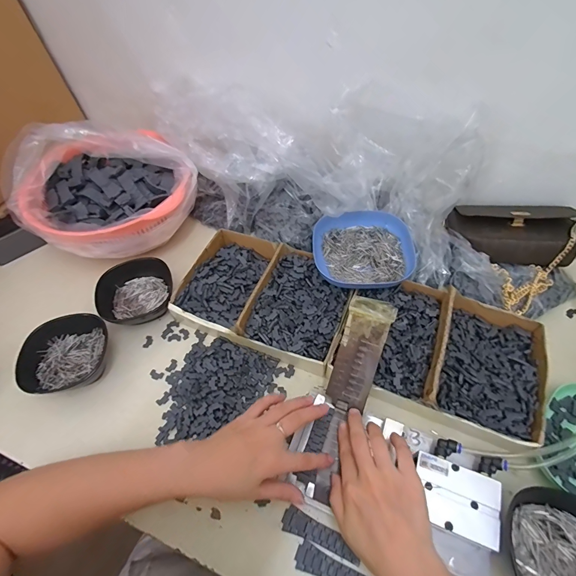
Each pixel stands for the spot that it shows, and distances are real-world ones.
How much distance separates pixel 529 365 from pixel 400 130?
412 mm

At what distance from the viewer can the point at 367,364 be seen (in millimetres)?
397

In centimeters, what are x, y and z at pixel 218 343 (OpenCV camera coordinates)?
(-9.9, 8.0, 47.9)

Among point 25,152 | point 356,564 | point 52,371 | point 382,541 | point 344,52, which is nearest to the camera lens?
point 382,541

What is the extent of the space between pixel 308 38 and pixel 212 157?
335 mm

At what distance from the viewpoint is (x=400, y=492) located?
1.000 ft

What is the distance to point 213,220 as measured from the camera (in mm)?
607

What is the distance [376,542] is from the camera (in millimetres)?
292

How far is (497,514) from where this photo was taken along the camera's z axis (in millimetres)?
327

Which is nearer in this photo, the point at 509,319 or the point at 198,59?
the point at 509,319

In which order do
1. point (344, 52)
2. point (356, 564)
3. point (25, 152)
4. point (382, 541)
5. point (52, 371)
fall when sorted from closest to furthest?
point (382, 541), point (356, 564), point (52, 371), point (25, 152), point (344, 52)

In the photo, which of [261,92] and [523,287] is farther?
[261,92]

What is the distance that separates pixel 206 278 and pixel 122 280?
131 mm

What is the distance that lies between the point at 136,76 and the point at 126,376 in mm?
497

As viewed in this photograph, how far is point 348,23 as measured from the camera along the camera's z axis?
61.0 cm

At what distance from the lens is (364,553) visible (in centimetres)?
29.7

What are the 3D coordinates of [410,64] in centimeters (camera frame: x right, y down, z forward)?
(23.7, -43.3, 65.0)

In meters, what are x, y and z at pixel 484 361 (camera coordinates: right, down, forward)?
(0.249, 0.093, 0.426)

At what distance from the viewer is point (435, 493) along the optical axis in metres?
0.342

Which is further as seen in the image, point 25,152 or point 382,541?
point 25,152

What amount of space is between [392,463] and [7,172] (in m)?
0.675

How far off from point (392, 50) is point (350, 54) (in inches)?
3.13

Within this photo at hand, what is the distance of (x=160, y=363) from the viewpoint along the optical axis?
0.466 meters
